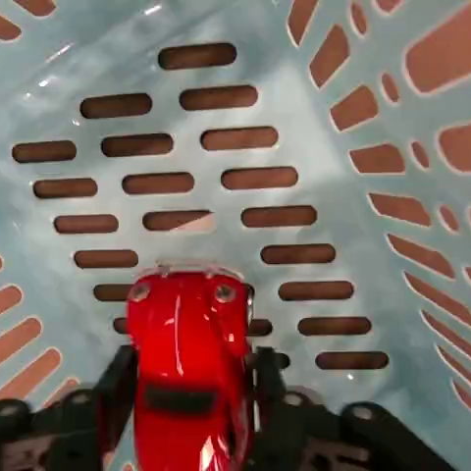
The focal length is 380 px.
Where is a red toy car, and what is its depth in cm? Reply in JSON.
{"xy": [189, 318], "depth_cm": 12.9}
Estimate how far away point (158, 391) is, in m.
0.12
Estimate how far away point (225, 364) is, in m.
0.13
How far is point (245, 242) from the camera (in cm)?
19.8
